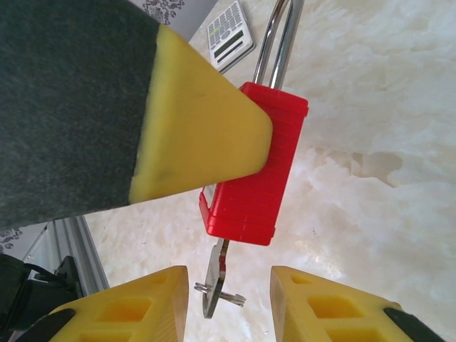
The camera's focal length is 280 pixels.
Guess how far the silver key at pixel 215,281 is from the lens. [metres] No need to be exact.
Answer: 0.10
